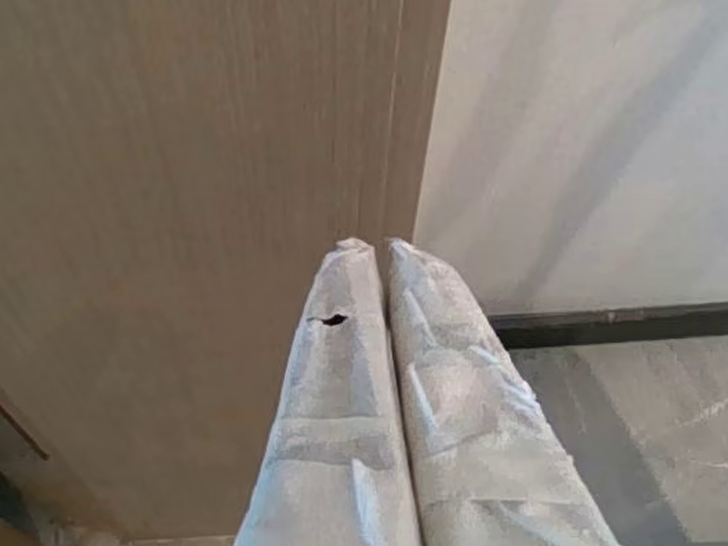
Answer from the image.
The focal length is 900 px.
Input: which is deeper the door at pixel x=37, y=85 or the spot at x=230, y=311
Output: spot at x=230, y=311
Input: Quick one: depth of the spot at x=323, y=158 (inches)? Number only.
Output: 11.7
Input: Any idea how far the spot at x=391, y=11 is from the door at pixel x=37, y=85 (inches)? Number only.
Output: 4.0
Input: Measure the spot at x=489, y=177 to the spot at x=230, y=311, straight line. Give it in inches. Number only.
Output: 10.5
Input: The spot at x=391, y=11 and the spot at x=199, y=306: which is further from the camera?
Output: spot at x=199, y=306
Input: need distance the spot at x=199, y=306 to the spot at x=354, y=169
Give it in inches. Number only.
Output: 4.2
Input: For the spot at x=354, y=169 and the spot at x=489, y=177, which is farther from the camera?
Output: spot at x=489, y=177
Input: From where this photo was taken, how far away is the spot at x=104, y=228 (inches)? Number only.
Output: 12.6
